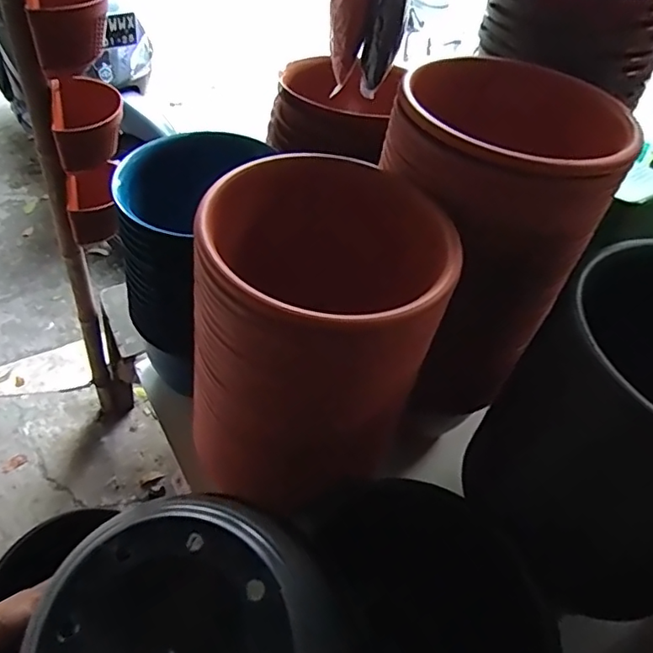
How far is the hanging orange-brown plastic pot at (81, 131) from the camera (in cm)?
103.0
